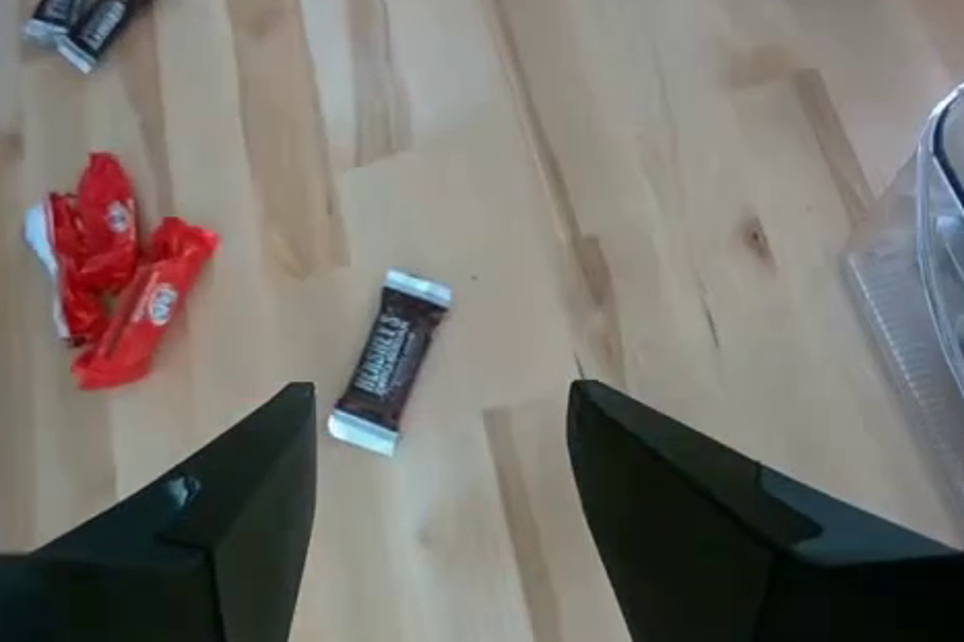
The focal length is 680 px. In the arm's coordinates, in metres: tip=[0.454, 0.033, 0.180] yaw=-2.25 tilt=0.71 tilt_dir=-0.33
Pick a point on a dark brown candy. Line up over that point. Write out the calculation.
Dark brown candy: at (389, 358)
Going straight down, the gripper lands at: (551, 476)
Error right in the picture ≈ -0.064 m
Error up in the picture ≈ 0.050 m
Picture right, in the arm's axes = (cos(yaw), sin(yaw)) = (cos(-2.25), sin(-2.25)) = (-0.628, -0.778)
Picture up, in the arm's axes = (-sin(yaw), cos(yaw)) = (0.778, -0.628)
Move = error right · picture right + error up · picture up = -0.064 · (-0.628, -0.778) + 0.050 · (0.778, -0.628) = (0.079, 0.018) m
Target = tip + move = (0.454, 0.033) + (0.079, 0.018) = (0.533, 0.051) m
Distance to move = √(0.079² + 0.018²) = 0.081 m
Lined up before moving (within 0.02 m)? 0.081 ≥ 0.02, so no
